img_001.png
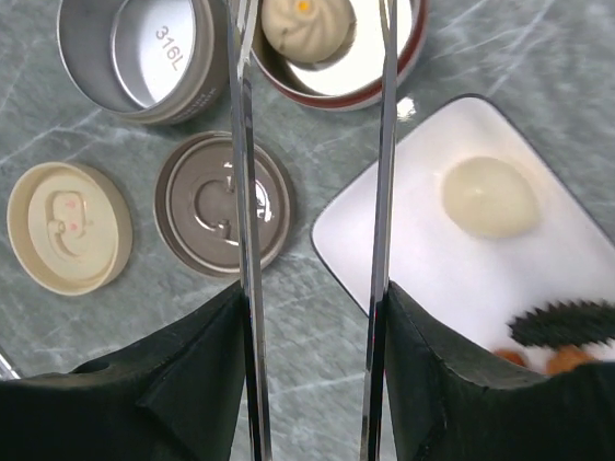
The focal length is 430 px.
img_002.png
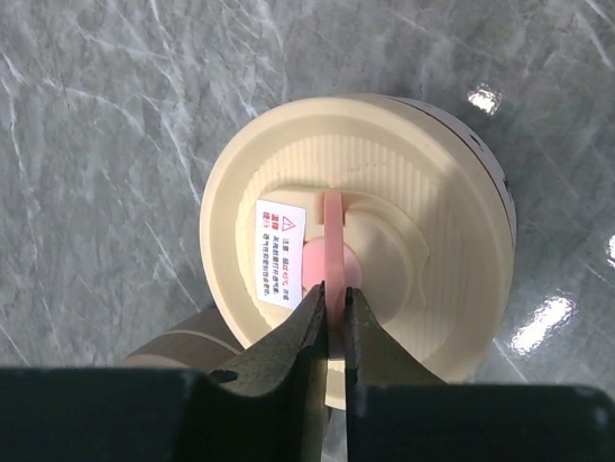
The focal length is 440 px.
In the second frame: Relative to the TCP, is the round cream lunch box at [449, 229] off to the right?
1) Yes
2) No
1
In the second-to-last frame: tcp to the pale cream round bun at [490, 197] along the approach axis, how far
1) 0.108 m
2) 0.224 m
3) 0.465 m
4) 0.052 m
1
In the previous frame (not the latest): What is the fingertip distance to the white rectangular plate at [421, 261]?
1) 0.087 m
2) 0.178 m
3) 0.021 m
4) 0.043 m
2
